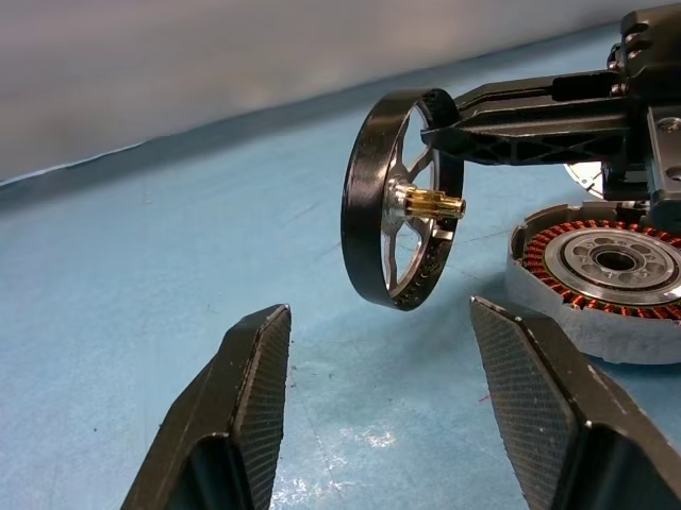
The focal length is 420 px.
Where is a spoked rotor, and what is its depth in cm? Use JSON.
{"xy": [384, 201], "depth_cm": 13.4}
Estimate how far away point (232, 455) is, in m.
0.07
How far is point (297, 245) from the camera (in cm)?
28.5
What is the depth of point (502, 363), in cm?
9.0
